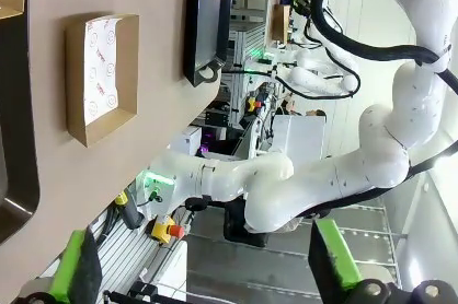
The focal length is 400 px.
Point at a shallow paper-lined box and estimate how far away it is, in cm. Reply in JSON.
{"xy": [83, 35], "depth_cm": 40.7}
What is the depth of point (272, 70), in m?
2.718
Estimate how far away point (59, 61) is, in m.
0.414
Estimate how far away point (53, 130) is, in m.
0.417
